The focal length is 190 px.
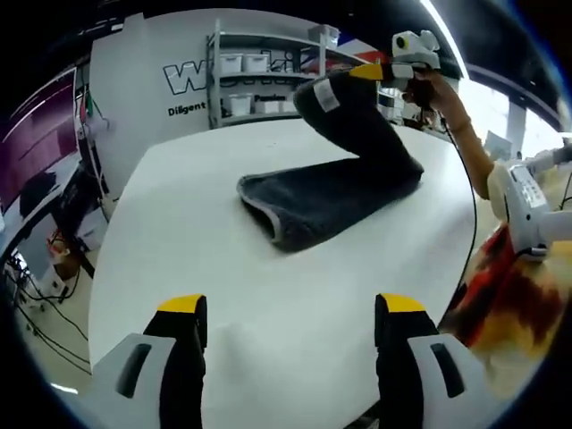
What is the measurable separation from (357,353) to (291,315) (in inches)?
2.56

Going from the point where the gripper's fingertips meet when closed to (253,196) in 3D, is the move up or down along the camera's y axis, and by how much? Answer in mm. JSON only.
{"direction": "up", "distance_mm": 76}

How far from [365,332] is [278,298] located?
0.273 feet

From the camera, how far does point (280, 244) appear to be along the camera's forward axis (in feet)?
0.708

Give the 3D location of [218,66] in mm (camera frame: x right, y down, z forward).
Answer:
(-770, -1603, 1481)

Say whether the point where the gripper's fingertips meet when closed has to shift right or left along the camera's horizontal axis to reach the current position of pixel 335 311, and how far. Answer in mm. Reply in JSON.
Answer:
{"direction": "right", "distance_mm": 43}

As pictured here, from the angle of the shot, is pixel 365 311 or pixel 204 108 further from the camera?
pixel 204 108

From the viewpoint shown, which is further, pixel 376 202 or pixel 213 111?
pixel 213 111

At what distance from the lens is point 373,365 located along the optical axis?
0.100 m

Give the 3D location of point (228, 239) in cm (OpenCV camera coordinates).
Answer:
(-7.5, 3.0, 22.3)

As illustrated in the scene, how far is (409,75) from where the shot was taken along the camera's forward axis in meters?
0.179

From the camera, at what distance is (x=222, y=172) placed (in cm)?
39.2

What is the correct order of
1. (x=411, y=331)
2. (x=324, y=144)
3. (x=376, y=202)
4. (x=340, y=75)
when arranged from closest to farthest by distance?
(x=411, y=331) < (x=340, y=75) < (x=376, y=202) < (x=324, y=144)

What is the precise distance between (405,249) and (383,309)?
5.98 inches

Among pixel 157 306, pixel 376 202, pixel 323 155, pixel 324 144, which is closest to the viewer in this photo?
pixel 157 306

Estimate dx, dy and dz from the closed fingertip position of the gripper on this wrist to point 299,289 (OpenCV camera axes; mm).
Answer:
(12, 19, 43)

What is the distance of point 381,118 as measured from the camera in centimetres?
25.2

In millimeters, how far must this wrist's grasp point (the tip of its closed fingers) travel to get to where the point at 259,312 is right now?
46

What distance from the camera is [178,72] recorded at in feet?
5.419

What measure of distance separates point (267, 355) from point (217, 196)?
26.1 cm

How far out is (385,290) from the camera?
6.24 inches

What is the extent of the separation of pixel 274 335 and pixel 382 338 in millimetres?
90

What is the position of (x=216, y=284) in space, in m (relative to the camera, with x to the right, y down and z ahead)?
(-0.071, 0.069, 0.168)

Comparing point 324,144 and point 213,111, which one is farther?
point 213,111

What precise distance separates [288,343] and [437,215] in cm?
31.2

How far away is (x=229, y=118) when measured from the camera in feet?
6.360

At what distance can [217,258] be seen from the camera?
0.196 m
